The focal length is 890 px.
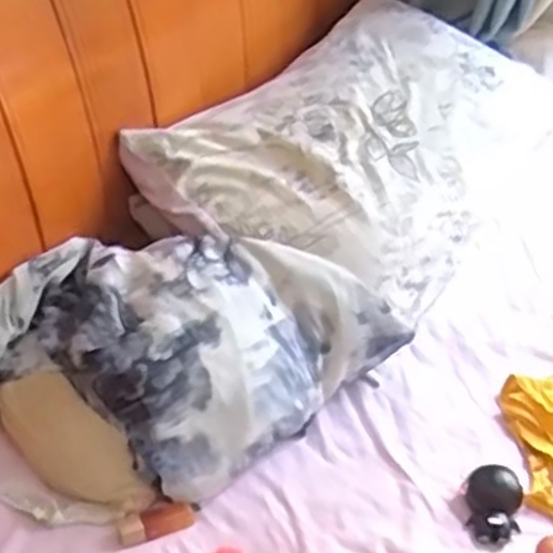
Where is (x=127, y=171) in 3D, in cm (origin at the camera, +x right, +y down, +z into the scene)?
(-19.1, -13.4, 118.2)

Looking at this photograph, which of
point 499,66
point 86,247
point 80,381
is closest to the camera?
point 80,381

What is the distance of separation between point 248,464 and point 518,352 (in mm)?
419

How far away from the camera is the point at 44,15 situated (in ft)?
4.29

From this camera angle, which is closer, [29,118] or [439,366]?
[439,366]

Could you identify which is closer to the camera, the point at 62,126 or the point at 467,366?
the point at 467,366

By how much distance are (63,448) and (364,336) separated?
378mm

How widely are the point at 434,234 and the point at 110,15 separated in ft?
1.82

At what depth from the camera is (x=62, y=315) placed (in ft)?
3.46

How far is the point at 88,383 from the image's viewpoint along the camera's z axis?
3.238 ft

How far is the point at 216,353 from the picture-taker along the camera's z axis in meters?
1.00

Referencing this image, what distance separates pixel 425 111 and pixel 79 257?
0.56 meters

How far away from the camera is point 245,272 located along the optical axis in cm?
111.1

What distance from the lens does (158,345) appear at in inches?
39.06

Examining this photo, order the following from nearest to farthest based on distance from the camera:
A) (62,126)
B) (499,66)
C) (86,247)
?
(86,247), (62,126), (499,66)

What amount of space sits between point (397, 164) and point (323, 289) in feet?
0.85

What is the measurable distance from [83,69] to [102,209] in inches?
10.93

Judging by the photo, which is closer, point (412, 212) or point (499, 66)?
point (412, 212)

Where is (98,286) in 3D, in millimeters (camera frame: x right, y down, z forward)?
(-205, 13, 1055)

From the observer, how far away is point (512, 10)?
1569 millimetres

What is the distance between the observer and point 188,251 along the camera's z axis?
3.612 ft

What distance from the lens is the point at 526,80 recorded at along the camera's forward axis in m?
1.53

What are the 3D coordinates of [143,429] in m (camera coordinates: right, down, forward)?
(-0.142, 0.166, 0.963)
